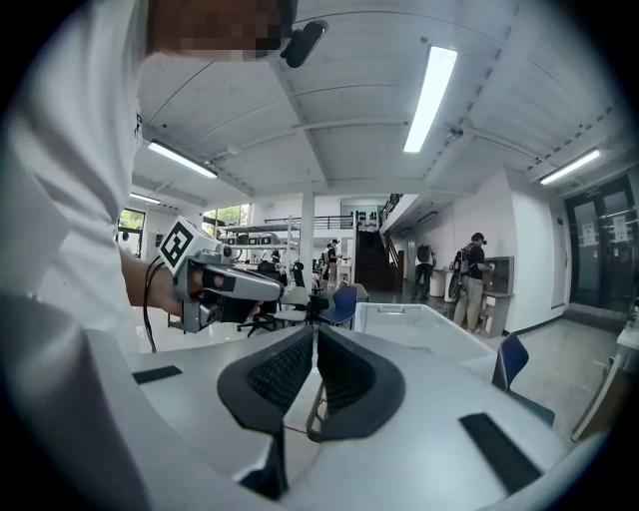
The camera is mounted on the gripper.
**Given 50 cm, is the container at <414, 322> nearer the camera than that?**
no

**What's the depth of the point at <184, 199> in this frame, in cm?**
312.4 cm

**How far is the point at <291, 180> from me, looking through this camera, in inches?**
118.9 in

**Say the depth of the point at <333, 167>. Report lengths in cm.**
255.2 cm

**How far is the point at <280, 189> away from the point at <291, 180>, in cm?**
39.2 cm

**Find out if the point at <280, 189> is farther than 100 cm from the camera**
yes

